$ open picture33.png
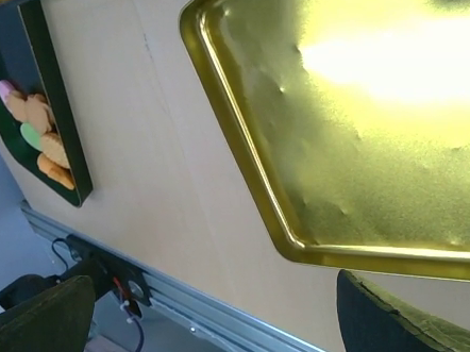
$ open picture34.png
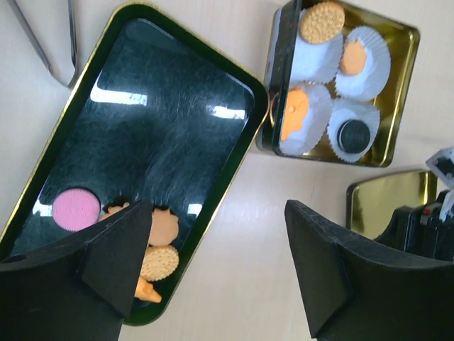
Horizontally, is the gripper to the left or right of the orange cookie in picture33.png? right
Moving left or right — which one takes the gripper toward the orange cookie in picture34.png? right
